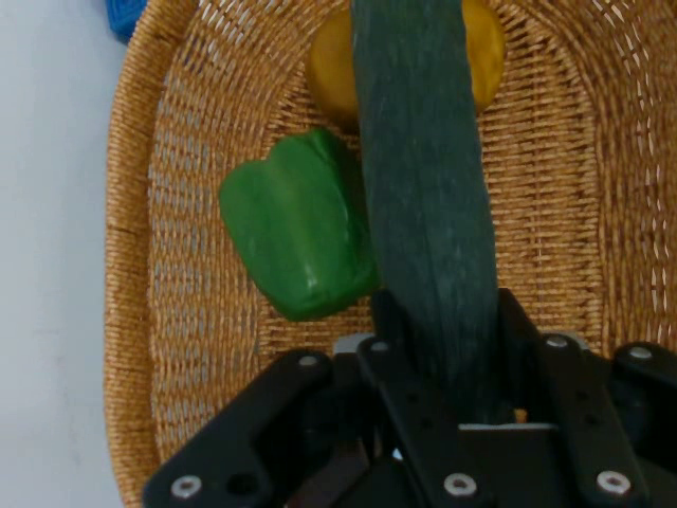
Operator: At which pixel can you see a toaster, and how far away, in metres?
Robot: No toaster in view, so I can't say.
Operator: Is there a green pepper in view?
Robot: yes
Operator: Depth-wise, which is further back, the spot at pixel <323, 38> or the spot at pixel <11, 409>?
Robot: the spot at pixel <11, 409>
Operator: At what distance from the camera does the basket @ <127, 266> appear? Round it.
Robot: roughly 0.31 m
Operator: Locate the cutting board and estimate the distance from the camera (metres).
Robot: I don't see a cutting board.
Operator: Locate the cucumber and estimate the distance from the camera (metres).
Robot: <422, 192>, 0.18 m
